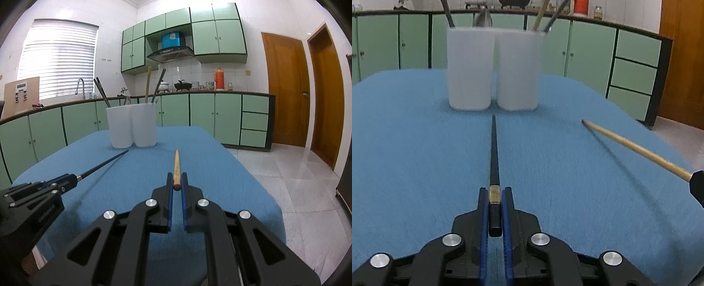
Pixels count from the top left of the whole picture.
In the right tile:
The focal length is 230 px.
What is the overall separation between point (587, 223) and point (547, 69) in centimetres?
177.8

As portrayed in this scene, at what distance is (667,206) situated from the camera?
0.638ft

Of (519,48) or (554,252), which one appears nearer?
(554,252)

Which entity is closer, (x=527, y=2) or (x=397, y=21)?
(x=397, y=21)

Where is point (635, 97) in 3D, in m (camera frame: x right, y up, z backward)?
(0.882, 0.350, -1.725)

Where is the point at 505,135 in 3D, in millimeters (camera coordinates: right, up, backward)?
(-27, 9, -280)

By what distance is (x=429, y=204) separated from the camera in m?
0.162

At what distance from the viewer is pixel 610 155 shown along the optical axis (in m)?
0.270

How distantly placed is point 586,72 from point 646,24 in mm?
941

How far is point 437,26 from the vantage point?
1871mm

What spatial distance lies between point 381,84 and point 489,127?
1.029ft

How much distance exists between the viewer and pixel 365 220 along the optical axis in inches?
5.16

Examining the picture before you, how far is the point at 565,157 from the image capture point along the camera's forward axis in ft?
0.835

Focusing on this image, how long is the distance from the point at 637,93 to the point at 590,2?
1012 mm

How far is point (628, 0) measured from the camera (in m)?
1.815

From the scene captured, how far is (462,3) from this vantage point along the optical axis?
2.201m

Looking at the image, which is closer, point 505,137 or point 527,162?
point 527,162
